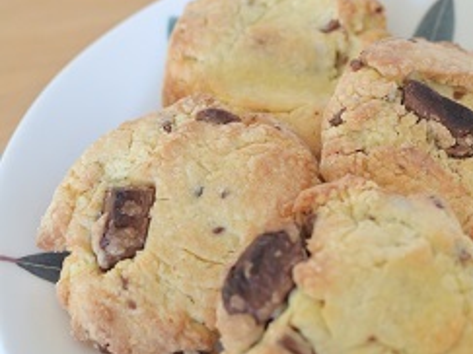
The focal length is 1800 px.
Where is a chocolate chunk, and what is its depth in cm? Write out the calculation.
Location: (263, 275)
Edges: (234, 314), (289, 232)
Apparent size = sqrt((289 - 234)^2 + (314 - 232)^2) = 99 px
Physical size ≈ 2.3 cm
Depth = focal length * physical size / apparent size = 1800 * 2.3 / 99 = 41.8 cm
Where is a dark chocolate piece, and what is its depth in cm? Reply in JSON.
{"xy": [452, 119], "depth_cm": 46.8}
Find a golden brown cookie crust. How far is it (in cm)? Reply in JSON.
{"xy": [368, 325], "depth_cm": 41.7}
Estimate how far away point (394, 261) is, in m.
0.422
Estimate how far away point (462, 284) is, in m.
0.427
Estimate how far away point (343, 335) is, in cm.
41.7
